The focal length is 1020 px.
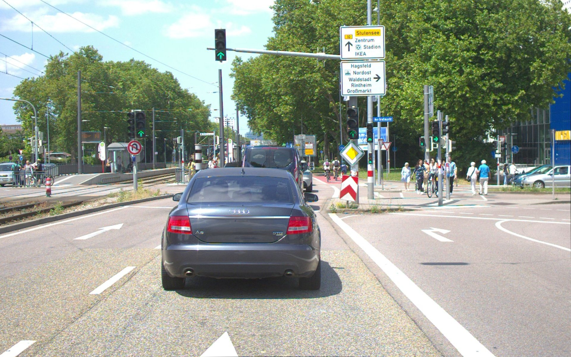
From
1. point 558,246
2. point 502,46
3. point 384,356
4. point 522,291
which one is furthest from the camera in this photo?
point 502,46

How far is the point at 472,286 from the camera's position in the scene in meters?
12.5

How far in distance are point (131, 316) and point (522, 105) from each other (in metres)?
68.4

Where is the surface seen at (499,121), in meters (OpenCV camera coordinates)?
(16.06, -3.92, 75.80)

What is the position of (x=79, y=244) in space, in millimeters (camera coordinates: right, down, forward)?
(-3604, 1226, 17987)

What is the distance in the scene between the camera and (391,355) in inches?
318

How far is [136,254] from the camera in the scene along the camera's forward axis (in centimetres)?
1627

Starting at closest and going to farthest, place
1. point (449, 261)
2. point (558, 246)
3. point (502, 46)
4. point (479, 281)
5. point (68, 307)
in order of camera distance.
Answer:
point (68, 307) < point (479, 281) < point (449, 261) < point (558, 246) < point (502, 46)

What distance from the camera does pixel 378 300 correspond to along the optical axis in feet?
36.9

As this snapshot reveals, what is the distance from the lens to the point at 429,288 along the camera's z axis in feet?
40.0

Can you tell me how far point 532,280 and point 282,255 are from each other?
4070 millimetres

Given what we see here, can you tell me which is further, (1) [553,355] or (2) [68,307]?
(2) [68,307]

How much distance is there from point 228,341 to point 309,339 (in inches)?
27.0

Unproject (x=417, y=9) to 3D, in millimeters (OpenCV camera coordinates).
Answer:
(10353, -12726, 78958)

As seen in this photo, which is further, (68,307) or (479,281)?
(479,281)

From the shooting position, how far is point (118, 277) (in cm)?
1298

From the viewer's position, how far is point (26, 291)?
38.2 ft

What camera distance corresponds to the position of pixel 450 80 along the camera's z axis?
2903 inches

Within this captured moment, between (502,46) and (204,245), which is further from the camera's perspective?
(502,46)

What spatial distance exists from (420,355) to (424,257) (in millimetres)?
8183

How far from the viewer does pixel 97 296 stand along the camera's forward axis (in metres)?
11.3

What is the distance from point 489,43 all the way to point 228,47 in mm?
42875

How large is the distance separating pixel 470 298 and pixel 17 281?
5528mm
